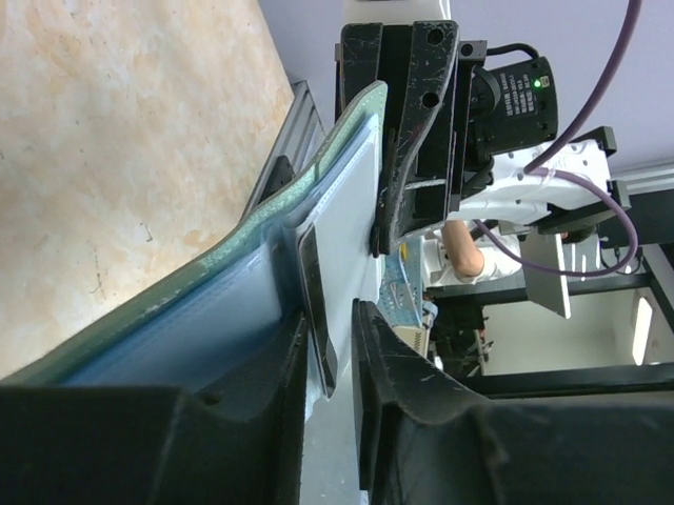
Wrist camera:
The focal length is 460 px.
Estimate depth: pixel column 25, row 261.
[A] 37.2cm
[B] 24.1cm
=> [B]
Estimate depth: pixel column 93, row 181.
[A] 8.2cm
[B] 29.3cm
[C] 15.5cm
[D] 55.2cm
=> [B]
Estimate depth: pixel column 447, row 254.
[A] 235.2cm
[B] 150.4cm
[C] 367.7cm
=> [B]
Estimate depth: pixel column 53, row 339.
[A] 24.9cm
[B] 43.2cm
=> [A]
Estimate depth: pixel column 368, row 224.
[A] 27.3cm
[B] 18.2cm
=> [B]
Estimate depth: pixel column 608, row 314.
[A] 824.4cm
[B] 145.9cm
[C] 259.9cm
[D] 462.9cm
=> [D]
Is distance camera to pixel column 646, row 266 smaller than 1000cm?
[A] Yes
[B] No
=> [A]
